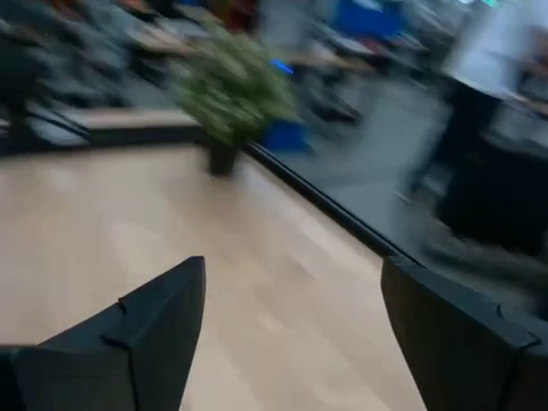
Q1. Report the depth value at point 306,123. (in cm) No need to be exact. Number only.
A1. 407

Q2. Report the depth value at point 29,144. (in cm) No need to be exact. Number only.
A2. 56

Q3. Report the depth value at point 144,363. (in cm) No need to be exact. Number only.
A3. 6

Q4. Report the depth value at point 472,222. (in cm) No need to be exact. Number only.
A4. 257

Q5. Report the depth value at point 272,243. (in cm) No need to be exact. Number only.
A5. 50

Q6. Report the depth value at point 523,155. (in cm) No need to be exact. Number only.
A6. 226

